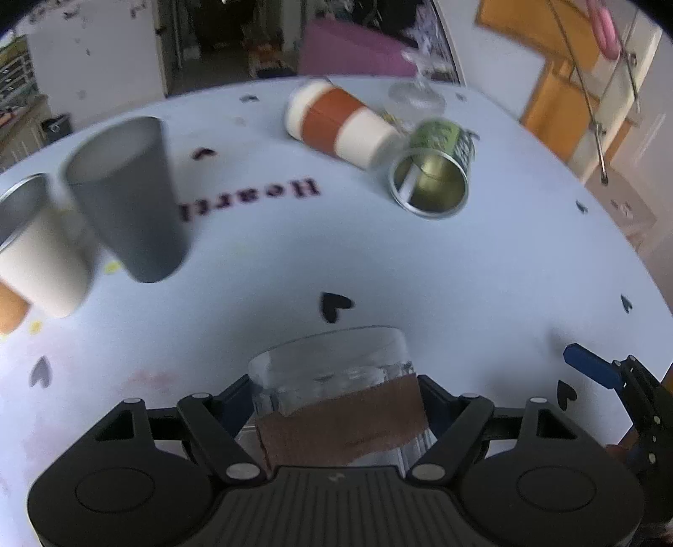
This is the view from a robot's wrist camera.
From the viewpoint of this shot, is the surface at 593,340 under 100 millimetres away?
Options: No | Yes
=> No
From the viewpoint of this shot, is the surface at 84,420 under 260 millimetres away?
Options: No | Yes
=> Yes
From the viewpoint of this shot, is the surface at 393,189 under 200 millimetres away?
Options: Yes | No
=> No
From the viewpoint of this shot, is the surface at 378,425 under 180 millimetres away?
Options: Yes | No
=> Yes
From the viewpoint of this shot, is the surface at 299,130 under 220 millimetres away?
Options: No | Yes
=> No
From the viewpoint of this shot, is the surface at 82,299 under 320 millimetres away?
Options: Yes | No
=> Yes
